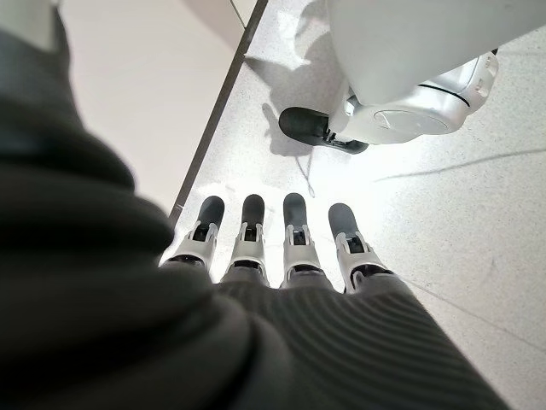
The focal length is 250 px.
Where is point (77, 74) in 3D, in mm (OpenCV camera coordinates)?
(-155, -118, 223)

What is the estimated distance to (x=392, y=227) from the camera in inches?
19.82

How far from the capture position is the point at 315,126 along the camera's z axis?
0.470 m

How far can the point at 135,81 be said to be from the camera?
0.936 ft

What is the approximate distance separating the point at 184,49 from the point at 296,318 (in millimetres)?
374

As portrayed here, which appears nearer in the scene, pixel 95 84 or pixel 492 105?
pixel 95 84

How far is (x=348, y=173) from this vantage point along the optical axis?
506mm

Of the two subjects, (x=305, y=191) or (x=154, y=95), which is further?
(x=305, y=191)

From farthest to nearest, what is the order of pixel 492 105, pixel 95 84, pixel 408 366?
pixel 492 105 → pixel 95 84 → pixel 408 366

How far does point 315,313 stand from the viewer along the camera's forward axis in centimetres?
6.2

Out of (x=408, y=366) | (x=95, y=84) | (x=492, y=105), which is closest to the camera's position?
(x=408, y=366)

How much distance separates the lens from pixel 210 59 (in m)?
0.397

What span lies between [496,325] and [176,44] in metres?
0.717

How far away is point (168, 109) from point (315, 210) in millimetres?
333

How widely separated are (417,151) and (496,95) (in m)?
0.155

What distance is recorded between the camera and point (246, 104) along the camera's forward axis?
1.696 feet

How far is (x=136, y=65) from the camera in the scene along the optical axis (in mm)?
277

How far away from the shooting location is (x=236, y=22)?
1.364ft

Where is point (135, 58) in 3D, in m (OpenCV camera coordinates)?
(-0.126, -0.160, 0.271)

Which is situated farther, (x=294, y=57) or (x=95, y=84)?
(x=294, y=57)

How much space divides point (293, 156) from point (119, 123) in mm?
328

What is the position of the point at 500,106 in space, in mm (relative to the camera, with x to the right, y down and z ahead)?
(432, -176, 433)

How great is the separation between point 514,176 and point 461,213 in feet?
0.342
